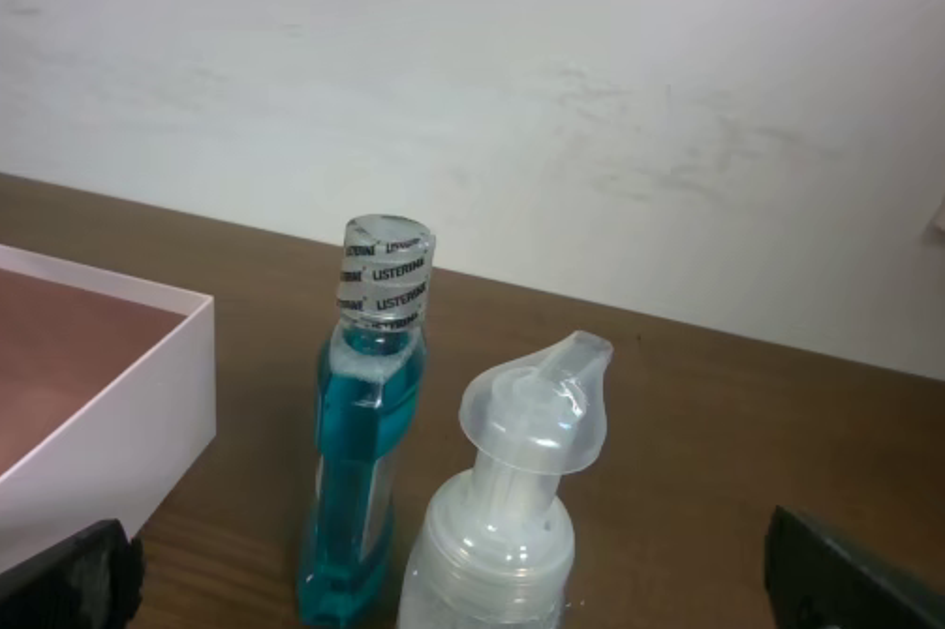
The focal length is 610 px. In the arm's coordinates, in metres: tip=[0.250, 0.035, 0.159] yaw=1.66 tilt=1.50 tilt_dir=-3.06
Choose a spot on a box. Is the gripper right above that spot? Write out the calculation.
Box: pixel (61, 438)
Where the gripper would land: below the picture
Error right in the picture: about -0.120 m
Error up in the picture: about 0.104 m
Picture right, in the arm's axes = (cos(yaw), sin(yaw)) = (cos(1.66), sin(1.66)) = (-0.089, 0.996)
Picture up, in the arm's axes = (-sin(yaw), cos(yaw)) = (-0.996, -0.089)
Move = error right * picture right + error up * picture up = -0.120 * (-0.089, 0.996) + 0.104 * (-0.996, -0.089) = (-0.093, -0.129) m
Target = tip + move = (0.250, 0.035) + (-0.093, -0.129) = (0.157, -0.094) m
Distance to move = sqrt((-0.093)^2 + (-0.129)^2) = 0.159 m
Lined up (within 0.02 m)? 0.159 >= 0.02, so no
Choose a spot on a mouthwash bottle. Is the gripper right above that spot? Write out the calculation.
Mouthwash bottle: pixel (374, 352)
Where the gripper would land: below the picture
Error right in the picture: about -0.013 m
Error up in the picture: about 0.113 m
Picture right, in the arm's axes = (cos(yaw), sin(yaw)) = (cos(1.66), sin(1.66)) = (-0.089, 0.996)
Picture up, in the arm's axes = (-sin(yaw), cos(yaw)) = (-0.996, -0.089)
Move = error right * picture right + error up * picture up = -0.013 * (-0.089, 0.996) + 0.113 * (-0.996, -0.089) = (-0.111, -0.023) m
Target = tip + move = (0.250, 0.035) + (-0.111, -0.023) = (0.139, 0.012) m
Distance to move = sqrt((-0.111)^2 + (-0.023)^2) = 0.113 m
Lined up (within 0.02 m)? 0.113 >= 0.02, so no
